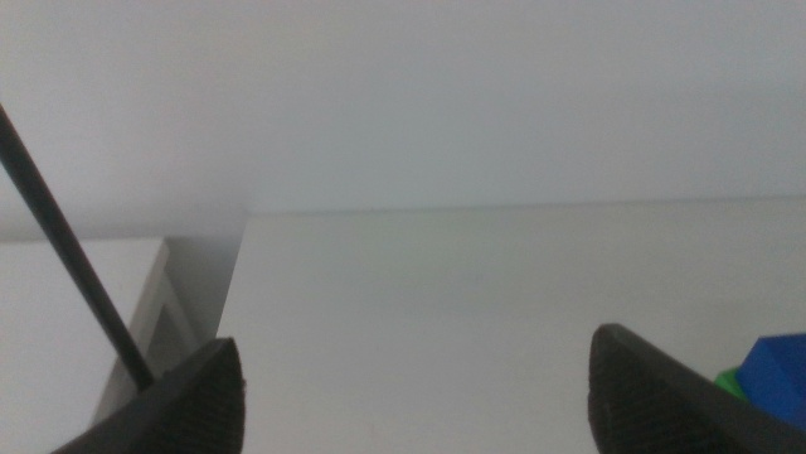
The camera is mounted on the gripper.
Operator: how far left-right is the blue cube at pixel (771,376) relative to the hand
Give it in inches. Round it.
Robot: 10 in to the right.
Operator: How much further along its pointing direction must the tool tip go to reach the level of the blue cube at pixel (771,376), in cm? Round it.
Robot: ~25 cm.
